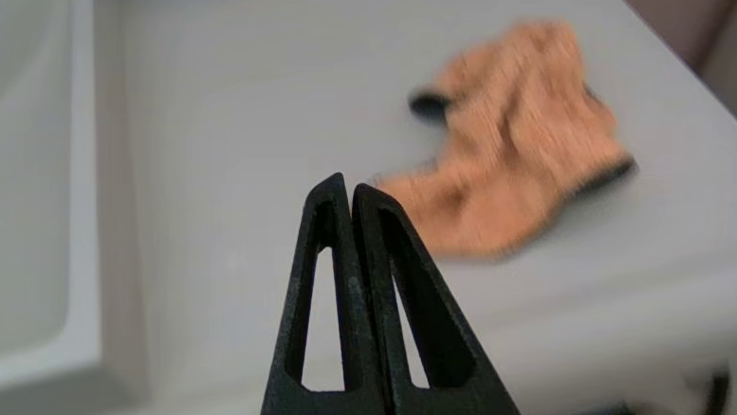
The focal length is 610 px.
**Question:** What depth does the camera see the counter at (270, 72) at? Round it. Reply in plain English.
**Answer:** Approximately 44 cm.

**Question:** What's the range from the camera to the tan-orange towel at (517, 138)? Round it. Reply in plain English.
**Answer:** 35 cm.

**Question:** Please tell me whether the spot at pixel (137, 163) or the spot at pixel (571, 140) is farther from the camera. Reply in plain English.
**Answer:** The spot at pixel (137, 163) is further away.

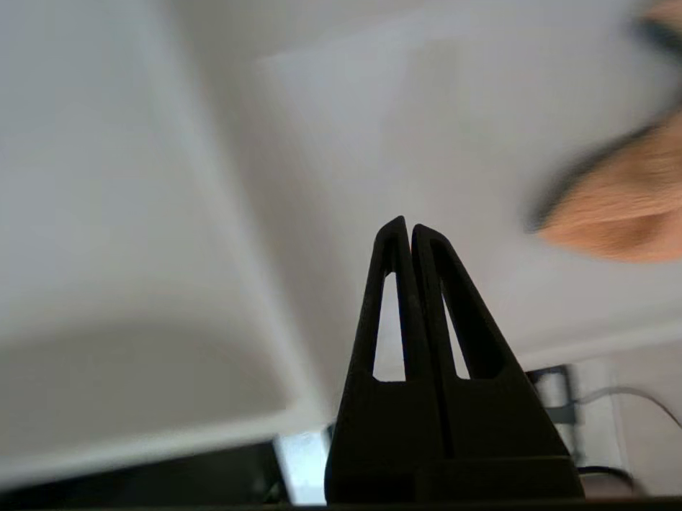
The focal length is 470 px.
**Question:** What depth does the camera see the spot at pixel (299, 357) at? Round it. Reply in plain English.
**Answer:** Approximately 24 cm.

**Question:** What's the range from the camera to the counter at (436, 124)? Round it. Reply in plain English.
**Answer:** 24 cm.

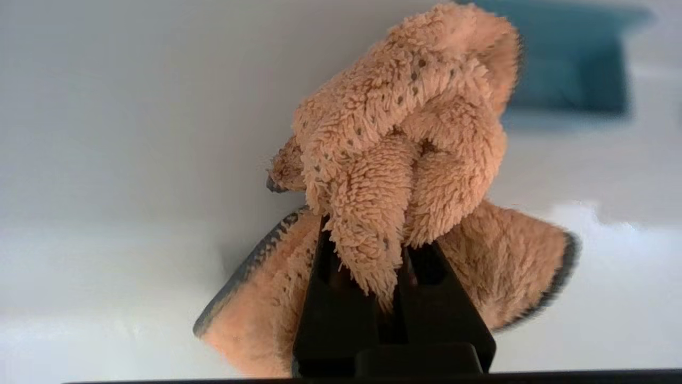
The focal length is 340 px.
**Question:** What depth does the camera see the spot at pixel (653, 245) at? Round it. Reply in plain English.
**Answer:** Approximately 22 cm.

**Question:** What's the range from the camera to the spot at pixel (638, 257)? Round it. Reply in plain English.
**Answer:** 22 cm.

